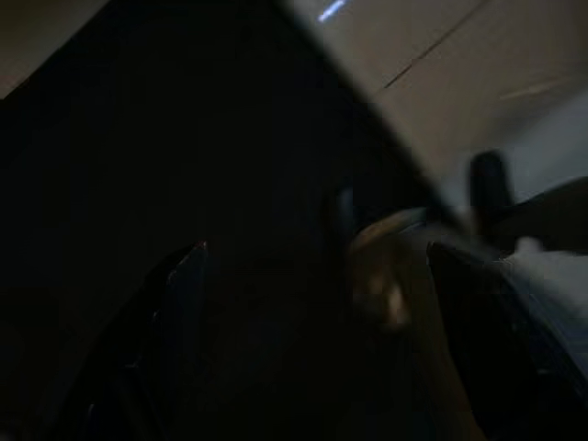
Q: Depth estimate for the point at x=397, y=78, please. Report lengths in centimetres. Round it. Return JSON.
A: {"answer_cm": 62}
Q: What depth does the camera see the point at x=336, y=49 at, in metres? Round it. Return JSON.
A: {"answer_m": 0.62}
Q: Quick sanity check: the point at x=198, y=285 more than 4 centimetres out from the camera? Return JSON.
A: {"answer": true}
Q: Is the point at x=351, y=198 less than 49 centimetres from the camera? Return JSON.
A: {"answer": false}
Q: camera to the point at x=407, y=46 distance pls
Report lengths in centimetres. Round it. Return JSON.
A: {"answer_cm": 62}
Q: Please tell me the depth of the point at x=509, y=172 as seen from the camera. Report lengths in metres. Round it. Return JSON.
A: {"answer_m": 0.64}
